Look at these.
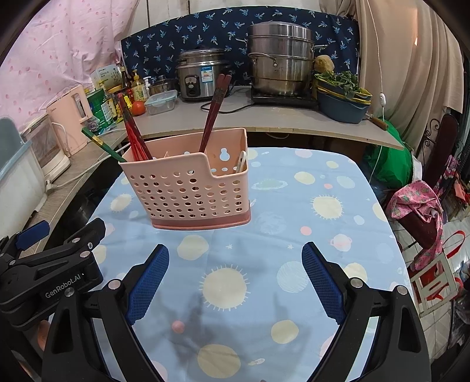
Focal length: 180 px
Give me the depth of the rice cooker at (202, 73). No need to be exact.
65 centimeters

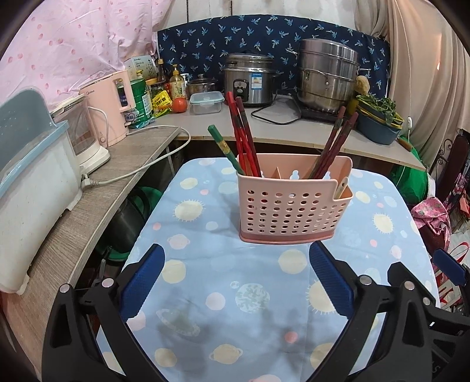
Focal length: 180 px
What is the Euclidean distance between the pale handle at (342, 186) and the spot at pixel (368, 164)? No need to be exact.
57 centimeters

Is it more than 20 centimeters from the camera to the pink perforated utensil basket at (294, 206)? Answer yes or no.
yes

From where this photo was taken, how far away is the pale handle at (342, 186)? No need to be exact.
27 centimeters

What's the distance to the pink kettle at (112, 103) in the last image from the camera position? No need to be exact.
45 centimeters

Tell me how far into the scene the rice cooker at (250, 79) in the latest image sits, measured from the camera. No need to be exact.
68 centimeters

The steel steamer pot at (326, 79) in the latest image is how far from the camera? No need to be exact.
54 centimeters

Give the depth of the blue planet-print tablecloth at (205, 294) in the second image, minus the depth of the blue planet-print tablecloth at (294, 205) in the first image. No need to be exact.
-8 centimeters

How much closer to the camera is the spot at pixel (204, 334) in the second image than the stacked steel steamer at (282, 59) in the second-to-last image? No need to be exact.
31 centimeters

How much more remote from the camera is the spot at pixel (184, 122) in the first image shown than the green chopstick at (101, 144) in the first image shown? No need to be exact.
40 centimeters

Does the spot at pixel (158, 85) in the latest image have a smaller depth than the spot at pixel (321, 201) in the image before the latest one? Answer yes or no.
no

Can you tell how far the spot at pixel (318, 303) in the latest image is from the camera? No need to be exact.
22 centimeters

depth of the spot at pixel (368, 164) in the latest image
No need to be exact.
64 centimeters

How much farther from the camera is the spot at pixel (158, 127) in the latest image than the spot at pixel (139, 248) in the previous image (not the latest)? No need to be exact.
30 centimeters

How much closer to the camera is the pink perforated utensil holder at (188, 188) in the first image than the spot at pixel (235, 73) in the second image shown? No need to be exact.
43 centimeters

